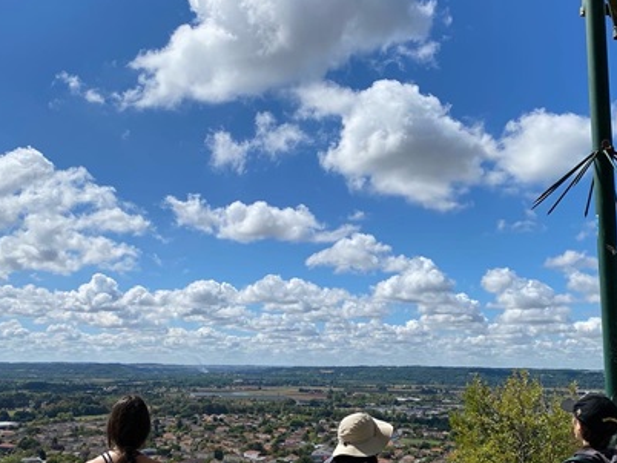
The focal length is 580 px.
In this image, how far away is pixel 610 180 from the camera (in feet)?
9.49

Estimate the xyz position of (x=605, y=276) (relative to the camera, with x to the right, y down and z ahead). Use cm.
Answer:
(143, 22, 280)

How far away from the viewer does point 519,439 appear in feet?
86.2

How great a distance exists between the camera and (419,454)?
4134 cm

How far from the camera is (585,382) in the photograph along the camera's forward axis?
132 ft

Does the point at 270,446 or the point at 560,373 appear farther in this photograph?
the point at 560,373

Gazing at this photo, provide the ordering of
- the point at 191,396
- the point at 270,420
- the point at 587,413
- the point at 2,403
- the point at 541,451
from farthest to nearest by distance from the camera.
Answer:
1. the point at 191,396
2. the point at 2,403
3. the point at 270,420
4. the point at 541,451
5. the point at 587,413

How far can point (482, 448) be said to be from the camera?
25467 millimetres

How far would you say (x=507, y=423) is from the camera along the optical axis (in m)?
26.6

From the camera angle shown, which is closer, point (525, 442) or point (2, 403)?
point (525, 442)

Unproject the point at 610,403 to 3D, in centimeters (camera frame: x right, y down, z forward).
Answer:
(132, 76, 250)

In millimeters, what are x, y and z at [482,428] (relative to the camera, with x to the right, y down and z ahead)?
(8288, 9419, 27075)

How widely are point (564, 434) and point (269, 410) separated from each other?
35881 millimetres

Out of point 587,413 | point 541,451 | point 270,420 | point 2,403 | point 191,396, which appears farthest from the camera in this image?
point 191,396

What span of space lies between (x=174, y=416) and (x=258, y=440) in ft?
52.1

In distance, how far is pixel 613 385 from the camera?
8.98 ft

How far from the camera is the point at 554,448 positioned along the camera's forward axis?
25.5m

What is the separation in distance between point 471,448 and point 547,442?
340 centimetres

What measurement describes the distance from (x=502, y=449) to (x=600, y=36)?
26.8 meters

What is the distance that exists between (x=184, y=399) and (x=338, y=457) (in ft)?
209

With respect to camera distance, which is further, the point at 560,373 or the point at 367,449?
the point at 560,373

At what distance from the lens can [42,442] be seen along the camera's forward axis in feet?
106

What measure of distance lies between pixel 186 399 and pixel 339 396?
803 inches
